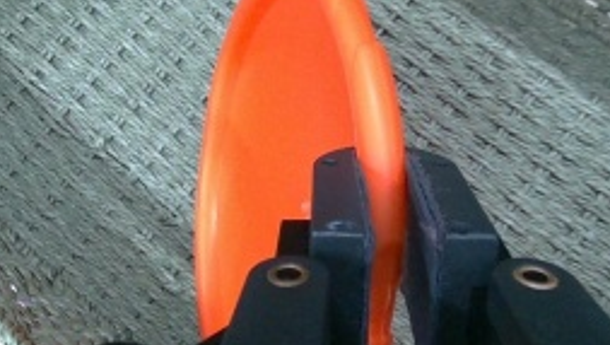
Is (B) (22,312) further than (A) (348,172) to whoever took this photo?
Yes

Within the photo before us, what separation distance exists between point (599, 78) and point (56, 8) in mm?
277

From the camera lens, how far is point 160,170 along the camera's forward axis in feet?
0.84

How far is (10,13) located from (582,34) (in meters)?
0.29

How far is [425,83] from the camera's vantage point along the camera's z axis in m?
0.25

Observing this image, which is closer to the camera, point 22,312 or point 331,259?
point 331,259

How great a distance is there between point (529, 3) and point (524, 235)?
11.3cm

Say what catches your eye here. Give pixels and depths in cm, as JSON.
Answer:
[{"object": "glossy orange plastic plate", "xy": [283, 121], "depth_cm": 19.3}, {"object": "woven basket", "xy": [589, 44], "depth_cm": 24.2}]

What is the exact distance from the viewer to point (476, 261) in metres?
0.07

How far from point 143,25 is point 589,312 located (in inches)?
10.19

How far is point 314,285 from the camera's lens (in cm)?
7.0

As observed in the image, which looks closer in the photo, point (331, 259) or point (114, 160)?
point (331, 259)

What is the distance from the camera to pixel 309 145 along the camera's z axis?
184 millimetres

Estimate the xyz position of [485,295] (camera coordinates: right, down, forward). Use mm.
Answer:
(26, 18, 74)

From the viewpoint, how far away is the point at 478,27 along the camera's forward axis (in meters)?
0.25

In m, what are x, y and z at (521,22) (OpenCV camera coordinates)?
(0.106, -0.073, 0.248)

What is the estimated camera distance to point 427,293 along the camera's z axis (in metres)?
0.08

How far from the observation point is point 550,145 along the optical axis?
236mm
